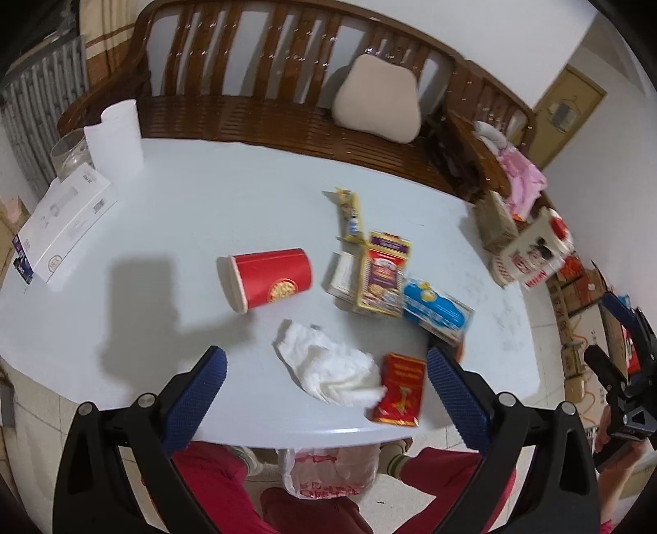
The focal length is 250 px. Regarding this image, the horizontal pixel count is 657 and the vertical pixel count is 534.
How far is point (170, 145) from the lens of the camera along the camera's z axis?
37.8 centimetres

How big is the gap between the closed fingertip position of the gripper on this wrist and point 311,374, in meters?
0.141

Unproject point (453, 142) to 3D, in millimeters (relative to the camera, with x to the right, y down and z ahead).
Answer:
(591, -623, 946)

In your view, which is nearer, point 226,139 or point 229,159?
point 229,159

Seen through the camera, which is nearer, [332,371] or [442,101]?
[332,371]

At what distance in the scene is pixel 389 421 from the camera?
249mm

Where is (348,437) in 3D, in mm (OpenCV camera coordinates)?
(26, 192, 256)

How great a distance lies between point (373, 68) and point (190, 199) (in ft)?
3.418

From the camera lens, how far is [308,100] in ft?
3.216

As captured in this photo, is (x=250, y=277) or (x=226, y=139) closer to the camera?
(x=250, y=277)

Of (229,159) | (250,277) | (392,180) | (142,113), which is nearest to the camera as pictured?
(250,277)

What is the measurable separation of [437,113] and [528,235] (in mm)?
1070

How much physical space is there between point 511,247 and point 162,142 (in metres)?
0.731

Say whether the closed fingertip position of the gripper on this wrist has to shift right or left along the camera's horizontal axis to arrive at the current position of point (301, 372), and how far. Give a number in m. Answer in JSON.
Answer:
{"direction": "left", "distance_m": 0.026}

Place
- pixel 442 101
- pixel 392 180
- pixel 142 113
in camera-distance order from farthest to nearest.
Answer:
pixel 442 101, pixel 142 113, pixel 392 180

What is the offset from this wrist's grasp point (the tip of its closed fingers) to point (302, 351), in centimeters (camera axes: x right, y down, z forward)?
(-2.5, 4.8, 13.6)

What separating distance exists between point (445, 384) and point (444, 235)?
0.438 m

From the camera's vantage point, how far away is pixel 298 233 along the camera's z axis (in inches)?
14.31

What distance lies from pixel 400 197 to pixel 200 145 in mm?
413

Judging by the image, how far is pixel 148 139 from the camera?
0.370m

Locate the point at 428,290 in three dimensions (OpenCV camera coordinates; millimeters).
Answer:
(146, 21, 337)

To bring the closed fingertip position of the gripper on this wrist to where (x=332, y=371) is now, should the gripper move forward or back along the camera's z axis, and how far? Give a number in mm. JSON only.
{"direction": "forward", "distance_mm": 127}

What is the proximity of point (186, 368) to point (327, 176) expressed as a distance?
0.389m

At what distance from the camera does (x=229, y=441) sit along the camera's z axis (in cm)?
21.9

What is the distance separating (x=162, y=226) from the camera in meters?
0.304

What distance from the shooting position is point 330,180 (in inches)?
17.32

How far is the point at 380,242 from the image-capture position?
327 mm
